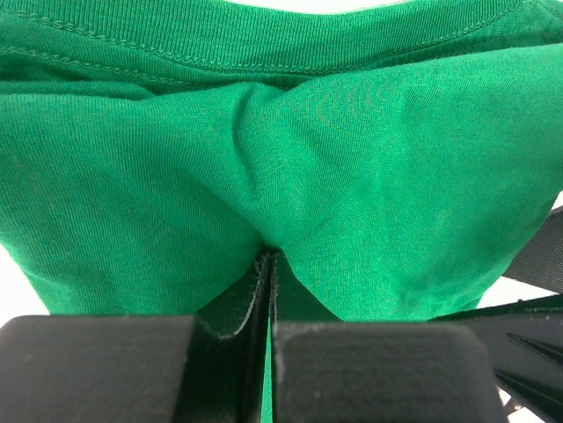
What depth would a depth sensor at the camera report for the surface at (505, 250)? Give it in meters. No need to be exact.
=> 0.17 m.
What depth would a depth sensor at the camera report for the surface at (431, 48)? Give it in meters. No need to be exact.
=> 0.12 m.
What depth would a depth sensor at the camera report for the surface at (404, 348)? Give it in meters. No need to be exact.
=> 0.03 m.
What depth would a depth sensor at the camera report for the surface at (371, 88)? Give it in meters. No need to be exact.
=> 0.11 m.
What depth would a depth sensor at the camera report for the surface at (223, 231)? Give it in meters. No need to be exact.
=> 0.12 m.
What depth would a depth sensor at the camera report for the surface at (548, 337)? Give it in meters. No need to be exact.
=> 0.12 m.
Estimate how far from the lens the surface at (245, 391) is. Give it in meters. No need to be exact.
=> 0.06 m.
